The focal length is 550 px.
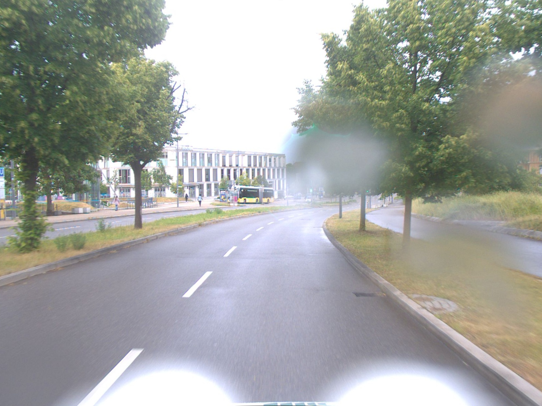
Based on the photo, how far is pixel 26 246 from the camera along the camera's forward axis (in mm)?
13432

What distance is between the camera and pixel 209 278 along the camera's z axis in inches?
423

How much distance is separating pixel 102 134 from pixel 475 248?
405 inches

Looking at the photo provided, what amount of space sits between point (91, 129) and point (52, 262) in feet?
10.1

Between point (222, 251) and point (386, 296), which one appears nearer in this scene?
point (386, 296)

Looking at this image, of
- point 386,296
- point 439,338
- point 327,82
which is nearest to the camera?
point 439,338

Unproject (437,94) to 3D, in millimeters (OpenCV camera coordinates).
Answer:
(4344, -2700, 14230)

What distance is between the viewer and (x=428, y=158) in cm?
1190

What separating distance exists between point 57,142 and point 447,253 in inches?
380

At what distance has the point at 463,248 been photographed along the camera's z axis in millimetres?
14623

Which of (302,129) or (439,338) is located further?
(302,129)

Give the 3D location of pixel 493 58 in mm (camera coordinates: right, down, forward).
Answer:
(4430, -2737, 10798)

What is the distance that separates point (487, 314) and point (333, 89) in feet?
24.5

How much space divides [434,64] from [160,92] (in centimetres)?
1417

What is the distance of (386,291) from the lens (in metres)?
9.38

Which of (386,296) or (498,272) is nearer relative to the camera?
(386,296)

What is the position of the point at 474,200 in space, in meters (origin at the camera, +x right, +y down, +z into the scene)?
(10.92, -0.10, 29.24)

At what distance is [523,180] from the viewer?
111ft

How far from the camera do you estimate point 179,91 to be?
22.9 meters

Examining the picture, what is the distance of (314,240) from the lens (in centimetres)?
2092

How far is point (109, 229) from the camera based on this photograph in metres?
21.6

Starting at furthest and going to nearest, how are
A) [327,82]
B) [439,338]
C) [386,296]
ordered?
[327,82]
[386,296]
[439,338]

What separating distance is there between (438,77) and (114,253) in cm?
965
